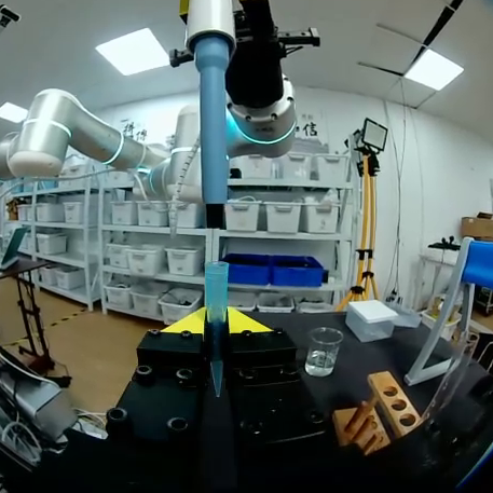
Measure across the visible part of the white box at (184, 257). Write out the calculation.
Real size ≈ 24.2 cm
Edges: (184, 247), (184, 274)
Size in pixels = 274 - 247 = 27 px
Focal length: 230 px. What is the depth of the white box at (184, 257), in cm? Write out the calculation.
Depth = focal length * real size / size in pixels = 230 * 24.2 / 27 = 206.1 cm
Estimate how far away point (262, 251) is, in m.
2.318
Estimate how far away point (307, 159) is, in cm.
171.1
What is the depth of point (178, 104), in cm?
247.9
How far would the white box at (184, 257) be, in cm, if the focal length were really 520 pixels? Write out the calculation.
Depth = focal length * real size / size in pixels = 520 * 24.2 / 27 = 466.1 cm
